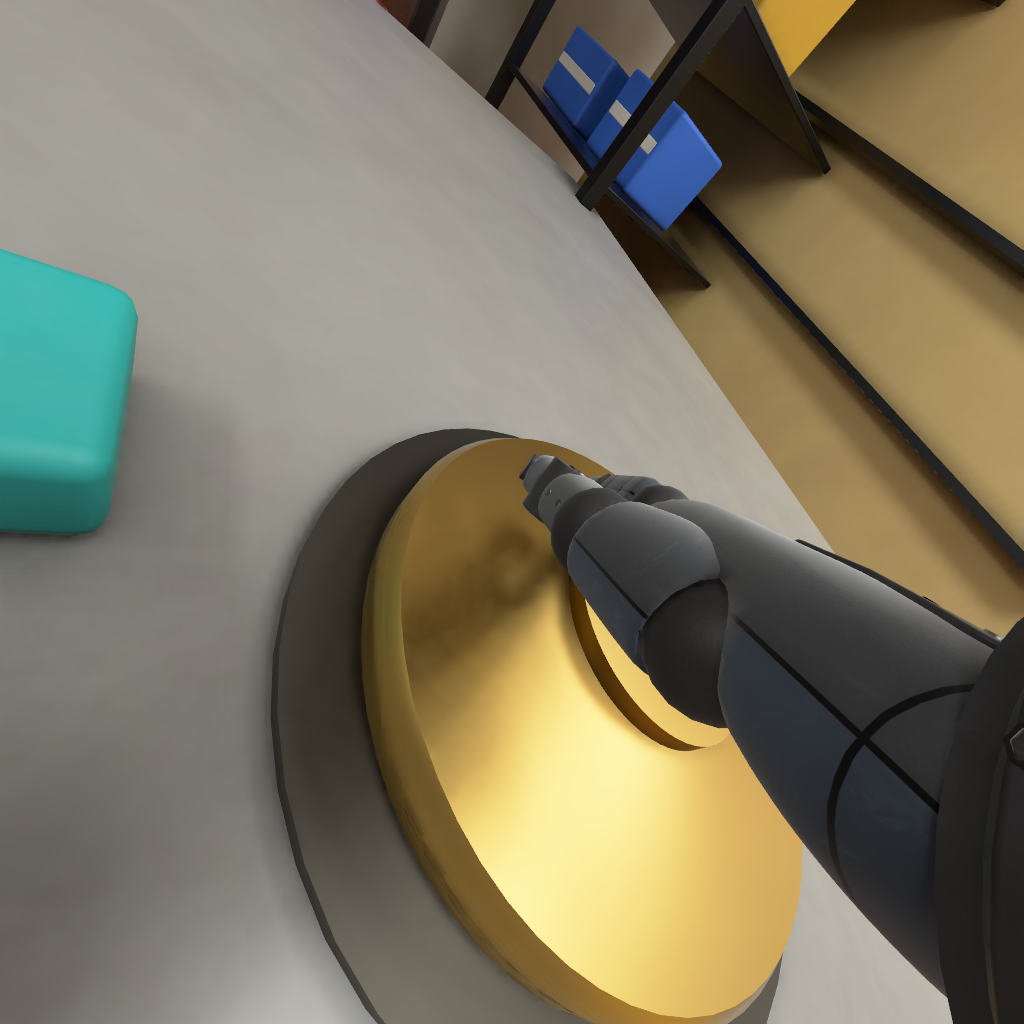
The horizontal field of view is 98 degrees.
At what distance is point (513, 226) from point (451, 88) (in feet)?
1.87

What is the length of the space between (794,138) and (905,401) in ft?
2.75

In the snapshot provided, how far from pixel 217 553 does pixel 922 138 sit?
5.877ft

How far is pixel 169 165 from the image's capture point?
25.3 cm

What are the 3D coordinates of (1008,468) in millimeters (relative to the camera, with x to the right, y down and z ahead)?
(1079, -95, 957)

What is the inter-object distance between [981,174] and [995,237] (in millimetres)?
202

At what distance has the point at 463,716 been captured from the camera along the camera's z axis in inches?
5.51

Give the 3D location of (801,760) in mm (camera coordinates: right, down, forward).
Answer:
(31, 27, 47)

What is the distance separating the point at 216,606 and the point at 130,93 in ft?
1.10

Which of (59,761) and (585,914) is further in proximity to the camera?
(585,914)

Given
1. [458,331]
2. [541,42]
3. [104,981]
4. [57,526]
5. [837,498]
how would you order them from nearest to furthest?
[104,981] → [57,526] → [458,331] → [837,498] → [541,42]

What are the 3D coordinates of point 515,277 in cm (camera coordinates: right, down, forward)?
(0.4, -27.5, 51.7)

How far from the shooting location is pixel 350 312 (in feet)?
0.93

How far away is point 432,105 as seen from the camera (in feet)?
2.40

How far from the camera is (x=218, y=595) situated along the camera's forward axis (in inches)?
5.91

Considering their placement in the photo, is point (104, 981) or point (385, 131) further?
point (385, 131)

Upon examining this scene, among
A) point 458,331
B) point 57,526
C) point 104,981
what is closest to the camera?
point 104,981

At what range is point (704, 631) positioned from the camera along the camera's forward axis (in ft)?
0.21

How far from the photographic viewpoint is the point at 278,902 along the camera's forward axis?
0.12m

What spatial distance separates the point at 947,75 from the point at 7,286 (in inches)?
73.91

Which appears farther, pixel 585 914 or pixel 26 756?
pixel 585 914

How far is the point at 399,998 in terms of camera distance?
117mm

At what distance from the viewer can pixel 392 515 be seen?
202mm
